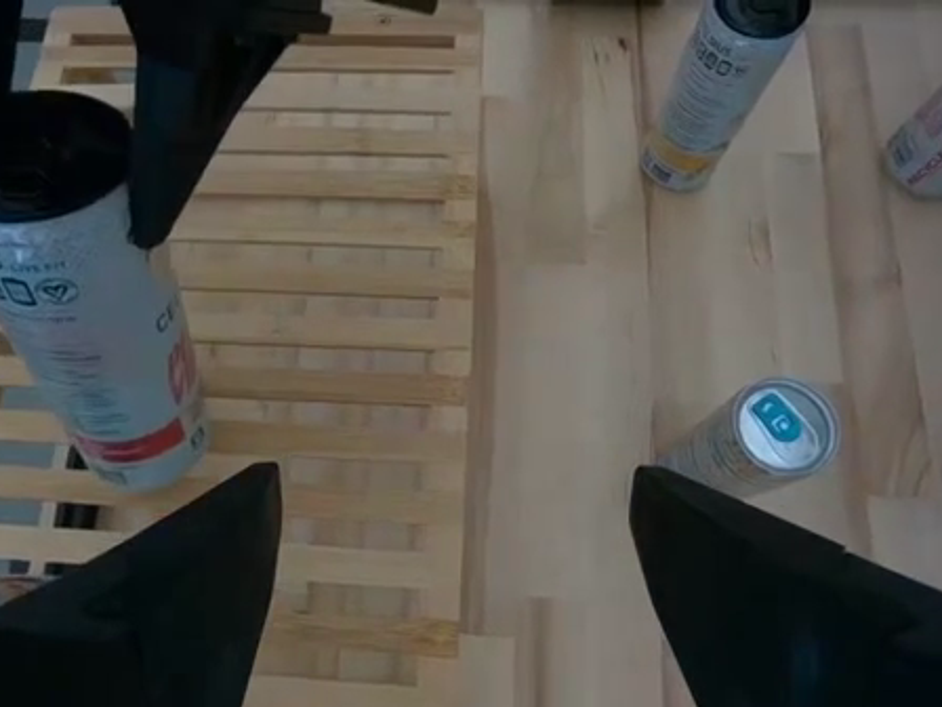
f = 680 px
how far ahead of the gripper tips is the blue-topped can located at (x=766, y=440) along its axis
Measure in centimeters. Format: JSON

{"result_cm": 21.1}

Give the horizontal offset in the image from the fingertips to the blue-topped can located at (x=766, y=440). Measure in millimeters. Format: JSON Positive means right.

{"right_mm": 165}

